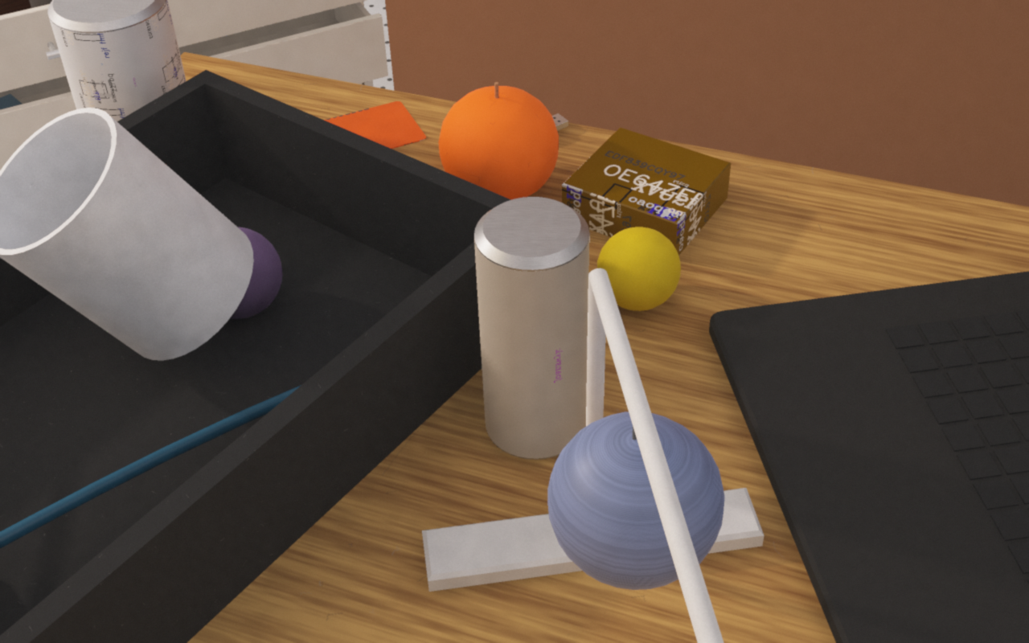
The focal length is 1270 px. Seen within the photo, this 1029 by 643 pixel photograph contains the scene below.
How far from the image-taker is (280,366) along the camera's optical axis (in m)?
0.71

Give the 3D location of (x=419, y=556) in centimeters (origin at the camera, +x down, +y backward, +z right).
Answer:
(11.3, -61.2, -4.6)

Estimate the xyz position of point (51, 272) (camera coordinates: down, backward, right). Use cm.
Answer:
(-2.3, -61.0, -22.2)

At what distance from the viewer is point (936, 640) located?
556 mm

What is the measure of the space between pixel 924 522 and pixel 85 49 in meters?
0.56

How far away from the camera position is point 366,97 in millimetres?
918

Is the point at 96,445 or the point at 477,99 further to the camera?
the point at 477,99

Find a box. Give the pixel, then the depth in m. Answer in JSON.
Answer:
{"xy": [647, 187], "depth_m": 0.780}

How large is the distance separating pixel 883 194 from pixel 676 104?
482 mm

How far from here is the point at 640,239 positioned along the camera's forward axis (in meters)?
0.71

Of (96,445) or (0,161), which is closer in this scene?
(96,445)

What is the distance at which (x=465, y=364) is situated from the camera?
27.18 inches

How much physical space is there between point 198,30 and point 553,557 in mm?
1430

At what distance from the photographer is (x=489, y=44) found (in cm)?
130.7

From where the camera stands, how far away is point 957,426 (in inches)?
25.51

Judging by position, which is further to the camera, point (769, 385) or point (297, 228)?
point (297, 228)

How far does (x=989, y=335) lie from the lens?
69.7cm

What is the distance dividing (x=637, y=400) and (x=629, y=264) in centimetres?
27.1

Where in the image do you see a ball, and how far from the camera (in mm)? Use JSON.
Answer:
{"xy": [641, 268], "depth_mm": 706}
